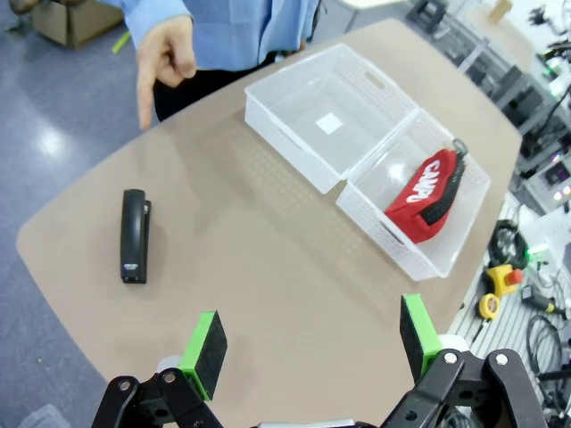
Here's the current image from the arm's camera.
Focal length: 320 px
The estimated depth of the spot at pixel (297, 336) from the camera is 0.43 m.
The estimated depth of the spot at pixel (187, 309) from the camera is 0.40 m.
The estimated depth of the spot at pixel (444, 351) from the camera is 0.09 m.
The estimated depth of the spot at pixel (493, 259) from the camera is 0.77 m.
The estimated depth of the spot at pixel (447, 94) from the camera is 0.79 m.
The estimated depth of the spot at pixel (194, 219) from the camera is 0.45 m.
